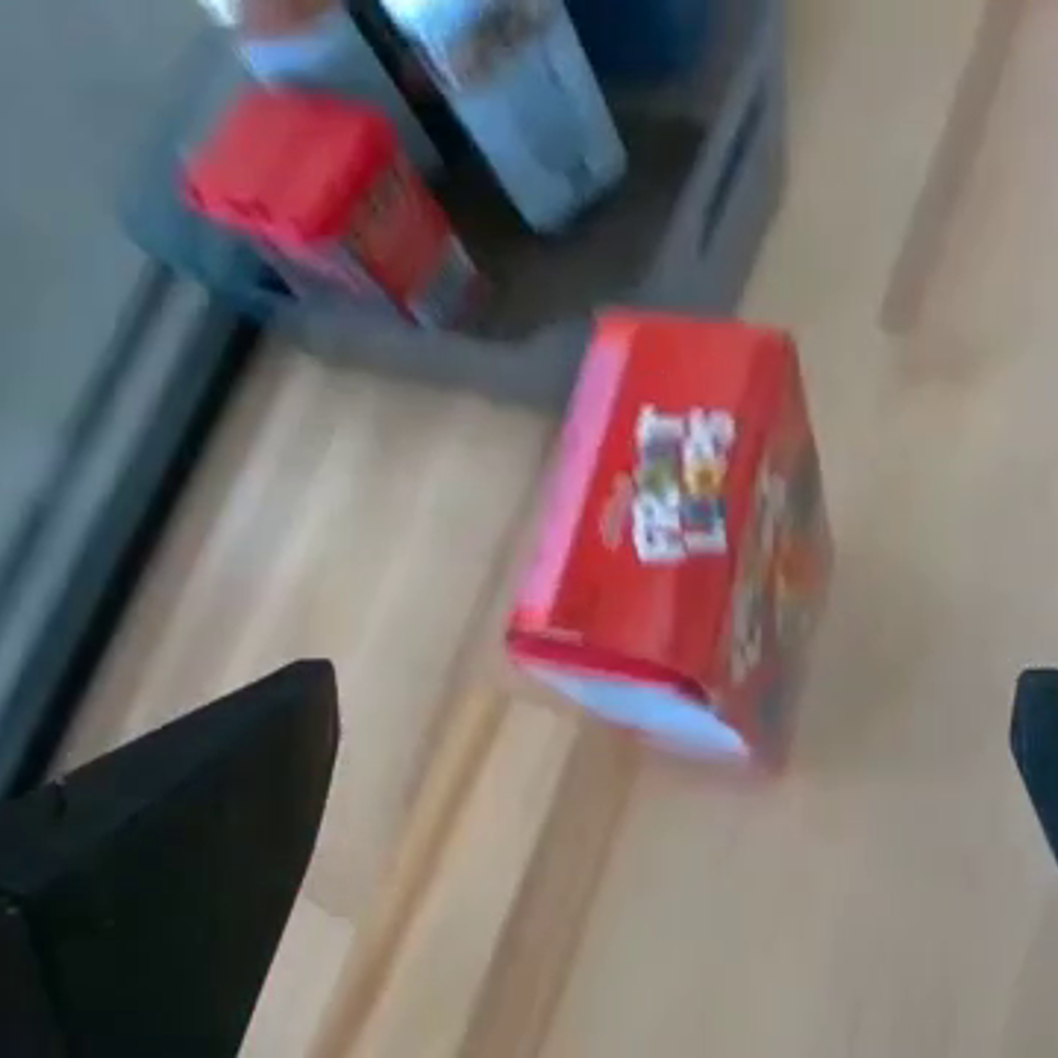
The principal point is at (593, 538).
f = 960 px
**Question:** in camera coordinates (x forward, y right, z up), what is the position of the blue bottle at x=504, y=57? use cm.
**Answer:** (27.2, -2.6, 13.8)

